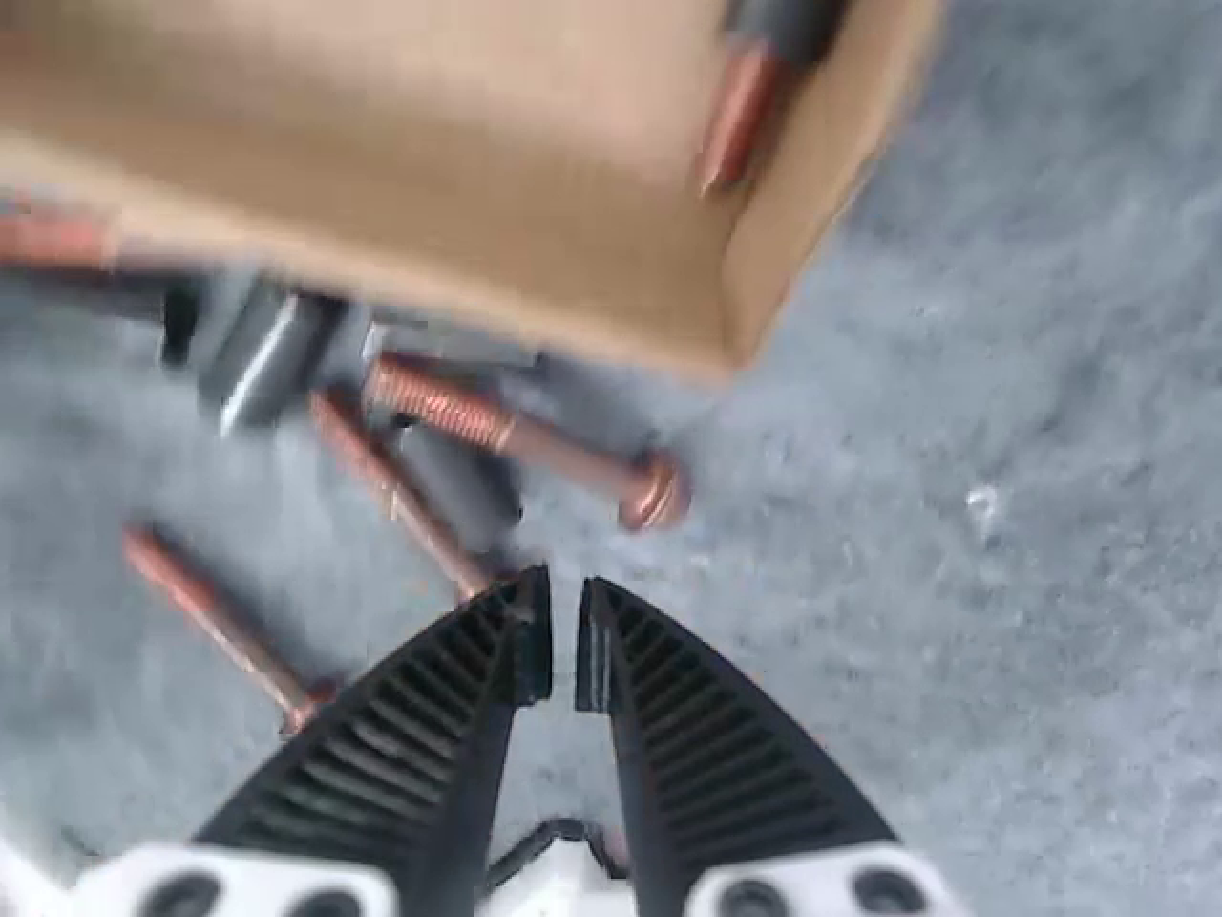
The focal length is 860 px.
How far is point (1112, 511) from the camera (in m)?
0.20
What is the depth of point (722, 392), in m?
0.19
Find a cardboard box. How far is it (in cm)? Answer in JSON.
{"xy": [478, 161], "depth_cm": 16.6}
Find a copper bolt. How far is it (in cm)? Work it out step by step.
Pixel: (652, 488)
Endpoints: (367, 390), (689, 506)
Apparent size = √((689 - 367)² + (506 - 390)²) = 342 px
Physical size ≈ 7.6 cm
Distance = focal length · physical size / apparent size = 860 · 7.6 / 342 = 19.1 cm
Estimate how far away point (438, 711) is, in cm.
9.8
